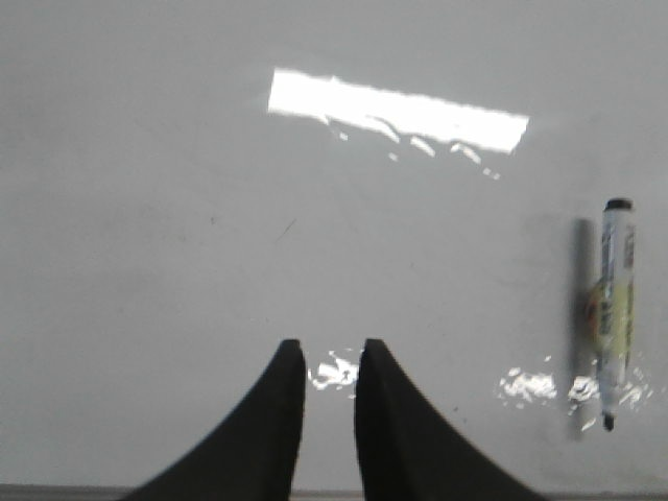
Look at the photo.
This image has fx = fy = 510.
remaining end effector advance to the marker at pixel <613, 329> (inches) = 6
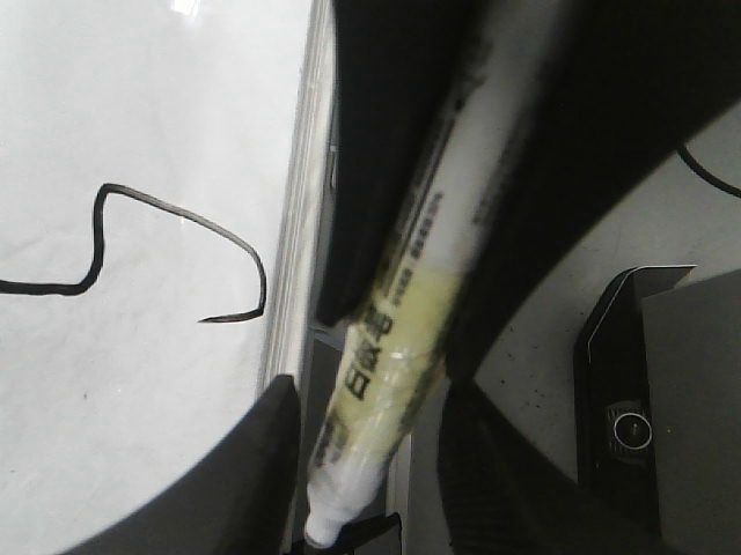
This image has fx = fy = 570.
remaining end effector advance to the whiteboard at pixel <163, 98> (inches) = 7
